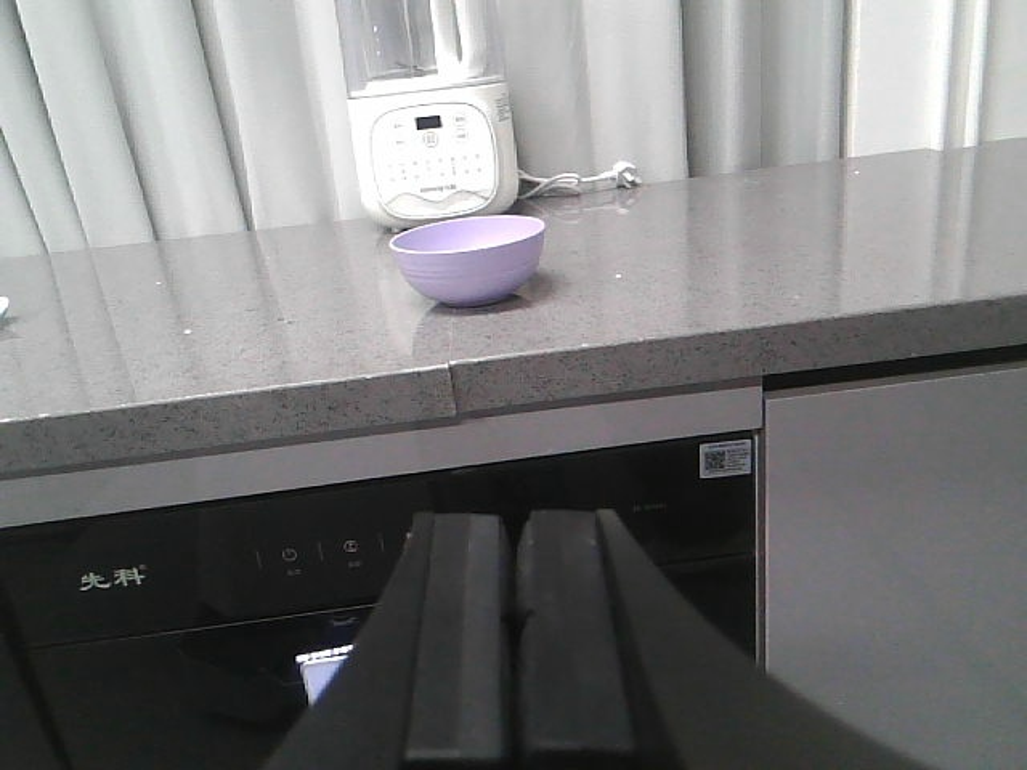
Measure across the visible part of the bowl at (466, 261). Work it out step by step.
Actual size ≈ 11.6 cm
Endpoints: (398, 267), (539, 256)
Size in pixels = √((539 − 398)² + (267 − 256)²) = 141 px
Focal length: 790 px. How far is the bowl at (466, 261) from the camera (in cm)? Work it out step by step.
Distance = focal length × actual size / size in pixels = 790 × 11.6 / 141 = 65.0 cm
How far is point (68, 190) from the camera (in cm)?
112.1
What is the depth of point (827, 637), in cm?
67.2
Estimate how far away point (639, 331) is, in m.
0.574
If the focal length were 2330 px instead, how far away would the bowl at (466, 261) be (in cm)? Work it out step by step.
Distance = focal length × actual size / size in pixels = 2330 × 11.6 / 141 = 191.7 cm
